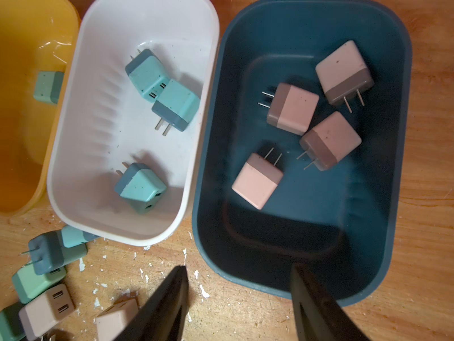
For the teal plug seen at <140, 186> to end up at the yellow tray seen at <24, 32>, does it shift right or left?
left
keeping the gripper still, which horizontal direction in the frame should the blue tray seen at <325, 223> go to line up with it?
left
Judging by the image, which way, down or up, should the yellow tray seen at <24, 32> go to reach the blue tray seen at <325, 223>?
down
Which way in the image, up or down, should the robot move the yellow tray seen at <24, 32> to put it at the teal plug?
down
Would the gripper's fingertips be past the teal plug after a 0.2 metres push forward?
yes
